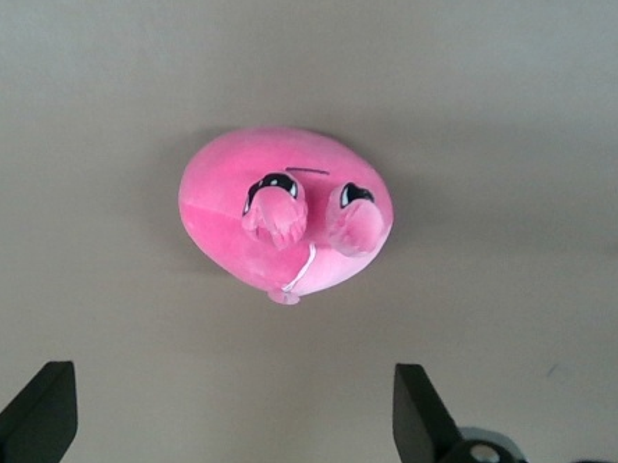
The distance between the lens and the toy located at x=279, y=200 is 14.3 inches.
